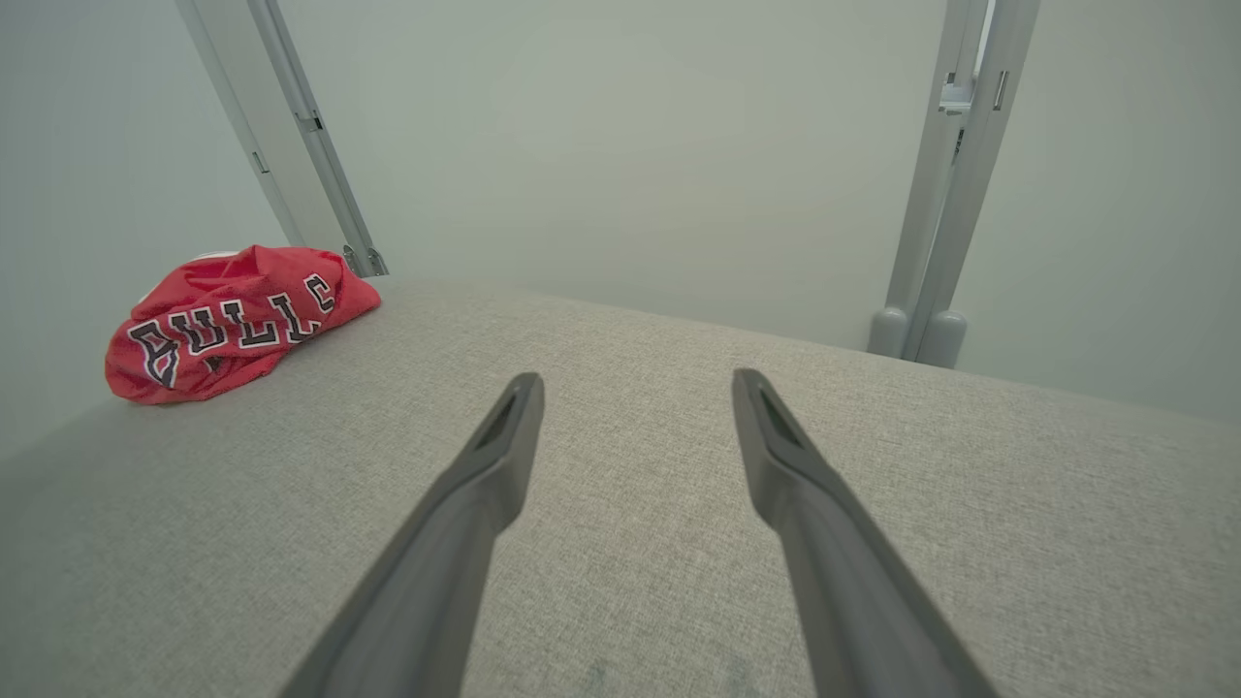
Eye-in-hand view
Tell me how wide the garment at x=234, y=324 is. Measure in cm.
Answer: The garment at x=234, y=324: about 9.8 cm.
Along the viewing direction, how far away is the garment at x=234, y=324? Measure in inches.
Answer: The garment at x=234, y=324 sits about 13.1 in away.
